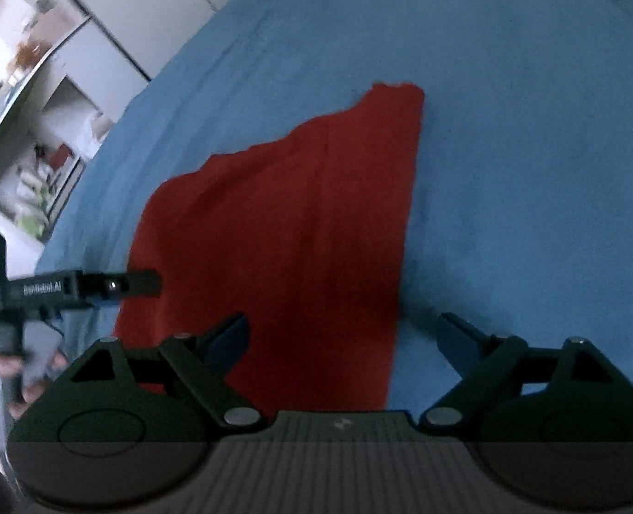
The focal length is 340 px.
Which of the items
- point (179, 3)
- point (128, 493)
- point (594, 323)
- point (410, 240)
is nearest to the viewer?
point (128, 493)

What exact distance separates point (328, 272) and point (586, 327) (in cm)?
13.9

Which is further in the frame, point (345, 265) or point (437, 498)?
point (345, 265)

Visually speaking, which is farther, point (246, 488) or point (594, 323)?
point (594, 323)

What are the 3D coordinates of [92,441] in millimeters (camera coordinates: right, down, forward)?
(-43, 34, 47)

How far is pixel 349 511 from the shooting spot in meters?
0.04

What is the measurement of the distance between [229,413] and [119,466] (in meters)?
0.03

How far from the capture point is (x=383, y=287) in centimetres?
17.6

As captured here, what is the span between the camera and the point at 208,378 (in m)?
0.08

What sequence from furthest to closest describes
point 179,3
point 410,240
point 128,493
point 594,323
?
1. point 179,3
2. point 410,240
3. point 594,323
4. point 128,493

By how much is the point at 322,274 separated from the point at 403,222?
5.5 centimetres

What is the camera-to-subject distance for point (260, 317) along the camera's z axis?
19.7 centimetres

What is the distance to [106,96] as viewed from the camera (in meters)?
0.84

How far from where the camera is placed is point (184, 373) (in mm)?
78

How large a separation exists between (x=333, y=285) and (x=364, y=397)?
2.54 inches

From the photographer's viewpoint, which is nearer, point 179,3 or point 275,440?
point 275,440

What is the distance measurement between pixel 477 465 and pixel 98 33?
1282mm

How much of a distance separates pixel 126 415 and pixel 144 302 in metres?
0.21

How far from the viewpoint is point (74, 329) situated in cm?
30.5

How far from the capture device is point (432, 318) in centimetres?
15.7

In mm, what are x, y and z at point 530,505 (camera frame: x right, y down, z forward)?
(31, 37, 33)

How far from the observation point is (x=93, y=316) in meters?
0.30

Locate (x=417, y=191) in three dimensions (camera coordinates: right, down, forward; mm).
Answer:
(61, -40, 199)
